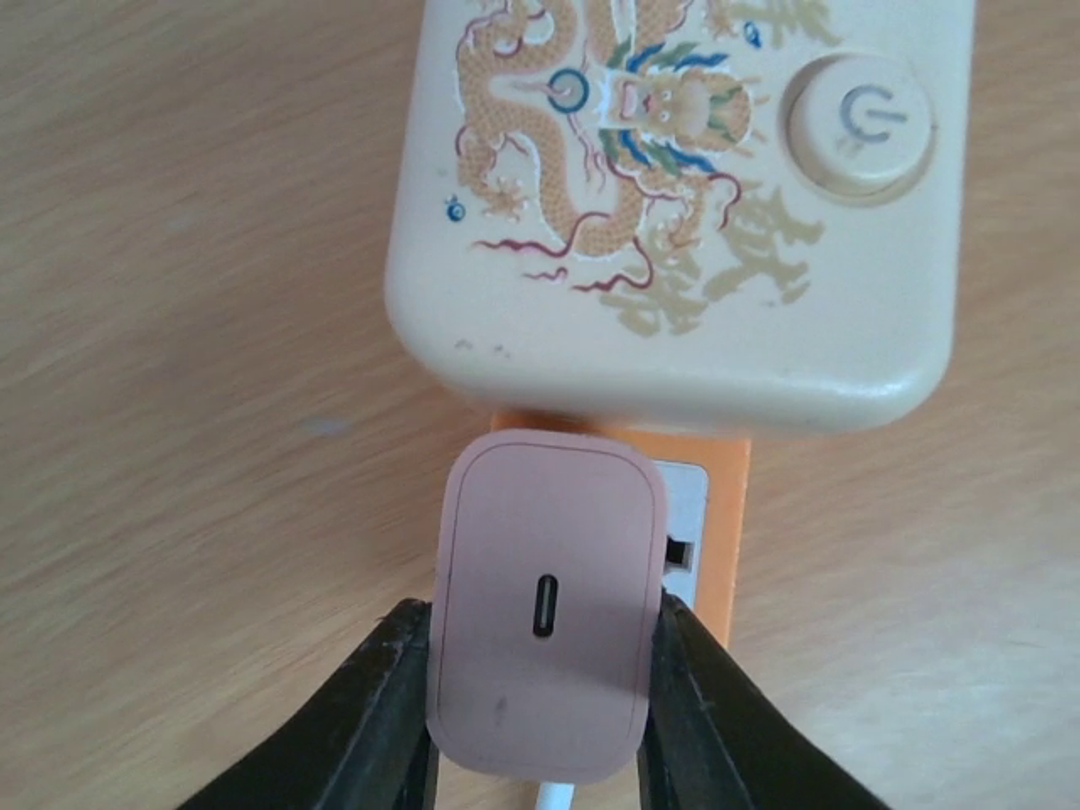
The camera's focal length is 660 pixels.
If the image were spun half a turn in its own plane, would the orange socket lie to the right or left of the pink plug? Answer in JSON. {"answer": "left"}
If the pink plug were nudged slightly to the left from the camera's view, would the pink plug and the orange socket end up further apart or closer together? Answer in JSON. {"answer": "further apart"}
